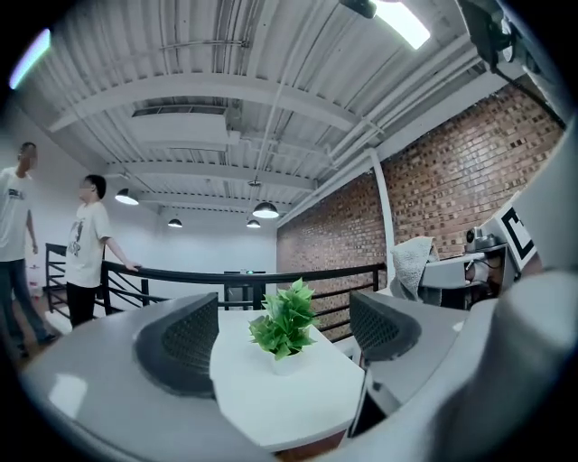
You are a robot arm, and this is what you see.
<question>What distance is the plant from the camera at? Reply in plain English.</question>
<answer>It's about 356 millimeters away.</answer>
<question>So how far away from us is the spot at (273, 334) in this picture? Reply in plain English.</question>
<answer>About 319 millimeters from the camera.</answer>
